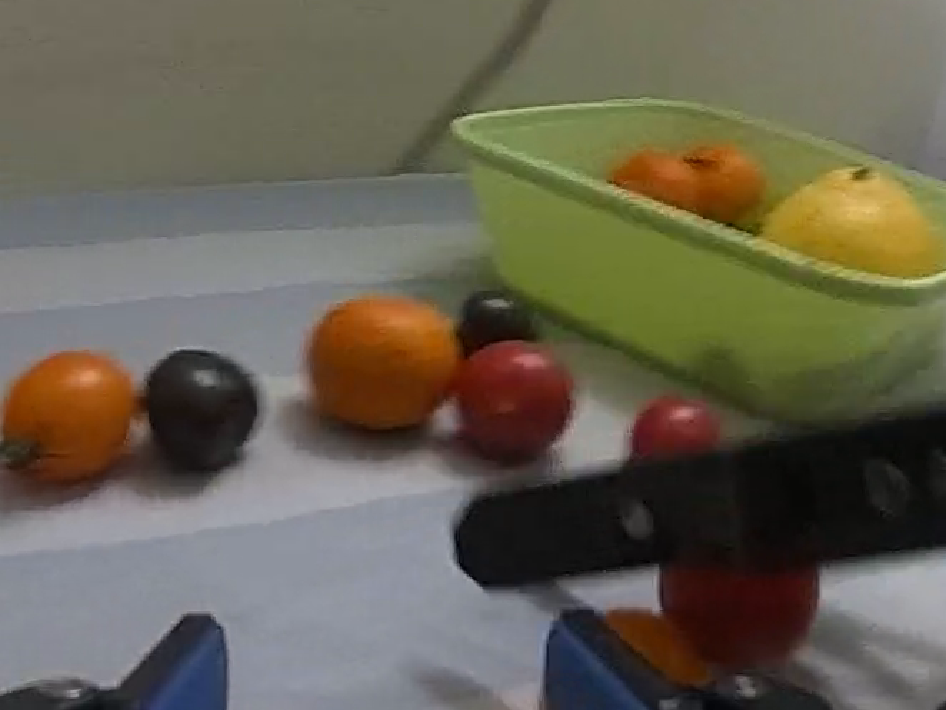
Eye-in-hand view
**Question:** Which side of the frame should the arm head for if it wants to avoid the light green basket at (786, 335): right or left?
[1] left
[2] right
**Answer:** 1

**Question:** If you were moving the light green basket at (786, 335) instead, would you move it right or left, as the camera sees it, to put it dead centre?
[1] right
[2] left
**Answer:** 2

